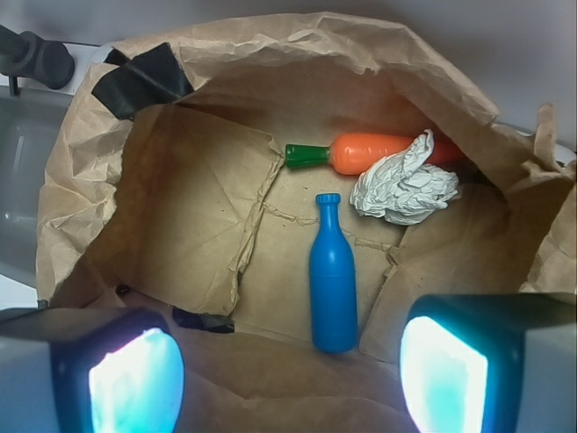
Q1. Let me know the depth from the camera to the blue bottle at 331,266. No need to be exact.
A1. About 0.21 m from the camera.

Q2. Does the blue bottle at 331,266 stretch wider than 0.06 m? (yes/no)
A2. no

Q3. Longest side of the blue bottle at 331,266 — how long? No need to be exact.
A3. Roughly 0.11 m at its longest.

